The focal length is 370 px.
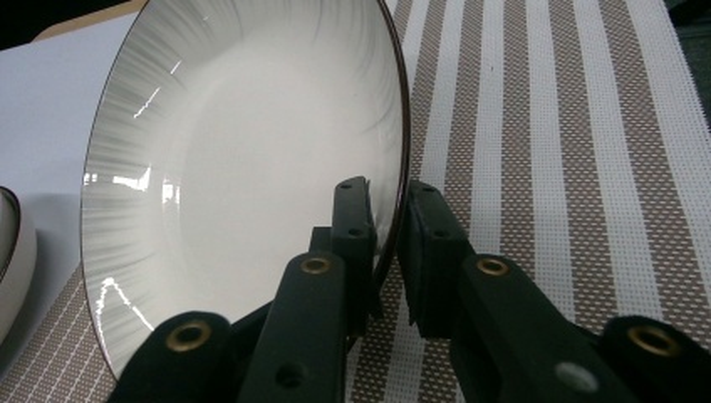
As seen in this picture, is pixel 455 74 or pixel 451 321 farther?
pixel 455 74

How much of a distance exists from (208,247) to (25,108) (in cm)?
36.7

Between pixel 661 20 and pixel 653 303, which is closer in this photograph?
pixel 653 303

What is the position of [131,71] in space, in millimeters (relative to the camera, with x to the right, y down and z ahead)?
(-105, -62, 171)

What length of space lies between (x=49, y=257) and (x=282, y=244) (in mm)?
179

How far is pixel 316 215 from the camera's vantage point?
13.4 centimetres

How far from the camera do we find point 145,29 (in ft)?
0.54

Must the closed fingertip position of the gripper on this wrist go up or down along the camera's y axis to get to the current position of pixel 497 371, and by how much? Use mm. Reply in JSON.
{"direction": "down", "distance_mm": 19}

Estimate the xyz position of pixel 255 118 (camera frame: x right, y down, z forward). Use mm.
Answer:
(-43, -37, 159)

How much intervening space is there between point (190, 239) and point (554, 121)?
0.17m

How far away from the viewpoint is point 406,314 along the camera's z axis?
13.1 cm

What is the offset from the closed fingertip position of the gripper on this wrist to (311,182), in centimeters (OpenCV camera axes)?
(-2.5, -1.6, 2.4)

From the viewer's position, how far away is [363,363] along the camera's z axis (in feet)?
0.42

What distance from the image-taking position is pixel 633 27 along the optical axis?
0.17m

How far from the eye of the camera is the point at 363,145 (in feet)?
0.37

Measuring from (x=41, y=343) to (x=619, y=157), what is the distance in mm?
280

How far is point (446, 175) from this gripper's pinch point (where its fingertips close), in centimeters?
5.6

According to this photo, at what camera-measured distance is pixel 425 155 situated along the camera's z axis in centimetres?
16.5

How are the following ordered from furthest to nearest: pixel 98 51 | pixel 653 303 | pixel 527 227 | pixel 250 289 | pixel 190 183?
pixel 98 51
pixel 190 183
pixel 250 289
pixel 527 227
pixel 653 303

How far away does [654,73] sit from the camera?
0.488 ft

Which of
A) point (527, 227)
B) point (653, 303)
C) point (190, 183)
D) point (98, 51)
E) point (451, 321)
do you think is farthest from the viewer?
point (98, 51)

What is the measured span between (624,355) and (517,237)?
83 mm

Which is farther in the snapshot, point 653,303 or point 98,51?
point 98,51

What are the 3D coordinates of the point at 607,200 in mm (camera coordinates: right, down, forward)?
(90, -1, 127)

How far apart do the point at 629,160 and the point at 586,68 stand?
0.05 metres

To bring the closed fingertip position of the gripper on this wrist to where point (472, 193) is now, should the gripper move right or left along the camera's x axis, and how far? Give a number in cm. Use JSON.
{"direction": "right", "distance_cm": 3.8}

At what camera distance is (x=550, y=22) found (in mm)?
183
